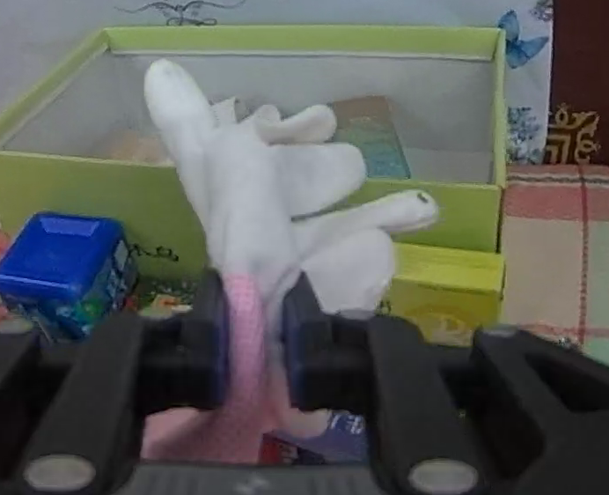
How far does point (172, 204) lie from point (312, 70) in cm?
15.7

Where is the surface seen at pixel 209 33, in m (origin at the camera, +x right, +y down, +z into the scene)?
(-0.063, -0.143, 0.419)

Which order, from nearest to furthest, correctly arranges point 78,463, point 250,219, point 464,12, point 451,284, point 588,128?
point 78,463
point 250,219
point 451,284
point 464,12
point 588,128

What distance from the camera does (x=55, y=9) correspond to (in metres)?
0.437

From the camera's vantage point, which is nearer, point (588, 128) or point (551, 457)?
point (551, 457)

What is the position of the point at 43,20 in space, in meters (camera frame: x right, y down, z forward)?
(-0.199, -0.168, 0.447)

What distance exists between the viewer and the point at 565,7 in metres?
0.352

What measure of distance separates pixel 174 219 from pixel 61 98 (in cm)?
15.4

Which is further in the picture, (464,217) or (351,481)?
(464,217)

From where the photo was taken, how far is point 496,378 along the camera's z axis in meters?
0.083

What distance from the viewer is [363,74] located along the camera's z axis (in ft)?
1.330

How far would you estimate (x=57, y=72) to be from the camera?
1.300 ft

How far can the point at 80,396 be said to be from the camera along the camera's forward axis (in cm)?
7.3

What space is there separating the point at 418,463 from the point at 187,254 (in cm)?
27.6

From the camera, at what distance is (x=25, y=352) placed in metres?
0.082

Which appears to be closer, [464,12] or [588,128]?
[464,12]

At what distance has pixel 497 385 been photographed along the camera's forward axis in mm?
83

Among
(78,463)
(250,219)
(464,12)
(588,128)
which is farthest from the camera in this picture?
(588,128)

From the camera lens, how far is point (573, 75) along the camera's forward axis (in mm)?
378

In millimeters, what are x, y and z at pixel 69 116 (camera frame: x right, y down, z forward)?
(-156, -84, 408)

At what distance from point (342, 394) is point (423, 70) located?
33.0 cm

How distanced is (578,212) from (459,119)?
0.098 metres
